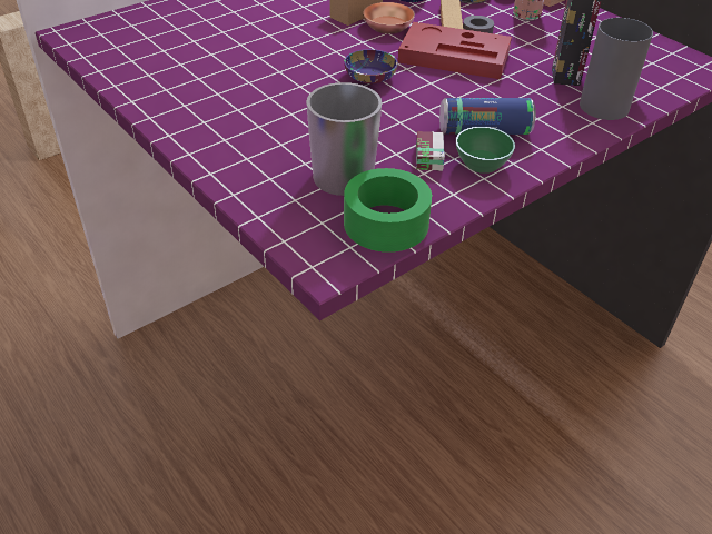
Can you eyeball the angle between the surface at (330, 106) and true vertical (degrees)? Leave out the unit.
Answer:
3
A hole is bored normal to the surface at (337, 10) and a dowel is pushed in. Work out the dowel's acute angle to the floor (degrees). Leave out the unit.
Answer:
0
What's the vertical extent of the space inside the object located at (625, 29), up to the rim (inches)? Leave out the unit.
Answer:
5
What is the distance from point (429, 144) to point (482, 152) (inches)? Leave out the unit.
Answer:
3
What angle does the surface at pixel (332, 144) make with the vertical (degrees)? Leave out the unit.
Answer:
3
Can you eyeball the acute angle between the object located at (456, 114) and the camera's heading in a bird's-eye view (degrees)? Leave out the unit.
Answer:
87
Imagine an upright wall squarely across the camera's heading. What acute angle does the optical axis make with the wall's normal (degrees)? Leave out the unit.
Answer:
43
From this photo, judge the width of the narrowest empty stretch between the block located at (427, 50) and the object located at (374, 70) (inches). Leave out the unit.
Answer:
1
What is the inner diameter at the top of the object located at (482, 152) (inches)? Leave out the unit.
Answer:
3
